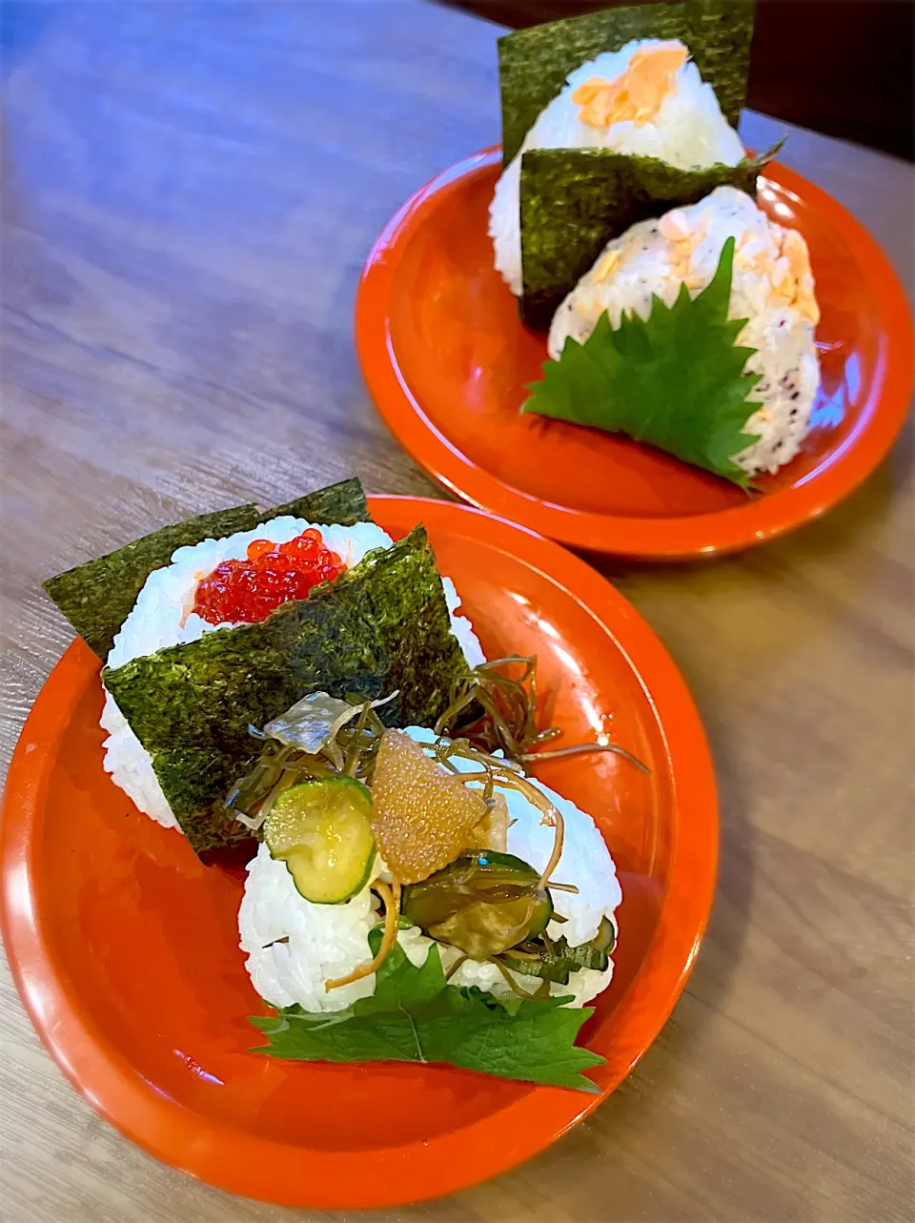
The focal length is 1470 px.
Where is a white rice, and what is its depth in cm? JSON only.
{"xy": [353, 921], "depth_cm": 31.0}
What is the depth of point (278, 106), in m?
0.54
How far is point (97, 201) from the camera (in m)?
0.50
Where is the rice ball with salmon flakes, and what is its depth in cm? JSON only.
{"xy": [751, 299], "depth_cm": 40.7}
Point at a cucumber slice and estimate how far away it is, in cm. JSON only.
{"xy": [324, 838], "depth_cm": 30.1}
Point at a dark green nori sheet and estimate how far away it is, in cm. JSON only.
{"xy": [284, 669], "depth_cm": 32.5}
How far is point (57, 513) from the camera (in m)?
0.43
